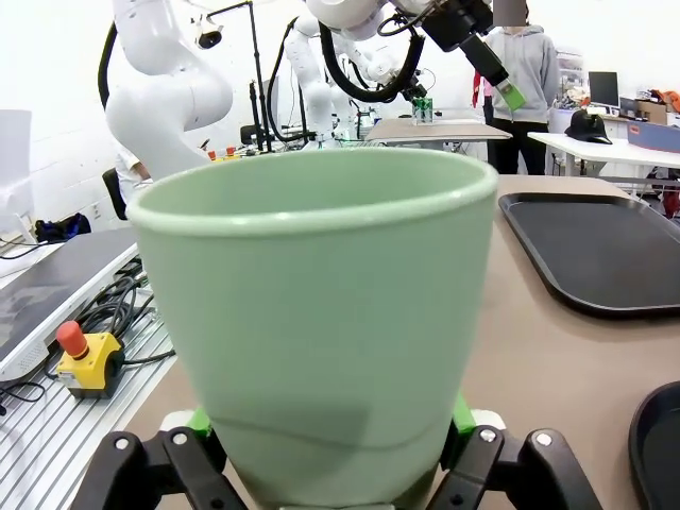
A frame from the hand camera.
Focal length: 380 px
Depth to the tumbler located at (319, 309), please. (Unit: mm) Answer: 59
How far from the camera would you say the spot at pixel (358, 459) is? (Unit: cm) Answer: 7.9
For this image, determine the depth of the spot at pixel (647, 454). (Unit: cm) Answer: 14.5
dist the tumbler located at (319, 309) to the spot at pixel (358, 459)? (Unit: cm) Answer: 4.2
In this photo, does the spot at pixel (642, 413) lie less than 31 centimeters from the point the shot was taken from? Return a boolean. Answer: True
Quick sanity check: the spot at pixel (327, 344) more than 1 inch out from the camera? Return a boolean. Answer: True
